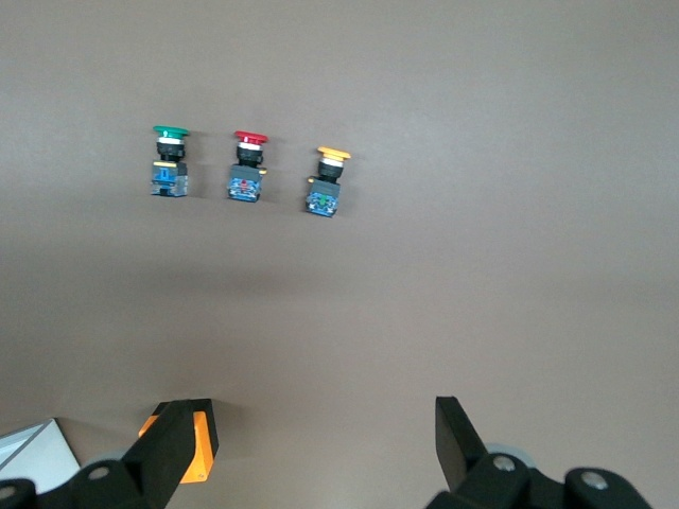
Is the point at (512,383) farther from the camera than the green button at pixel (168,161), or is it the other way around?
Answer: The point at (512,383)
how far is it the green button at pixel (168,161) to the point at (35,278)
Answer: Roughly 23.7 centimeters
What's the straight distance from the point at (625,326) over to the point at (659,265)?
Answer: Roughly 9.2 centimeters
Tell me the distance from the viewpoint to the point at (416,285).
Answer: Roughly 53.3 centimeters
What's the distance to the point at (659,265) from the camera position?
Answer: Roughly 54.2 centimeters
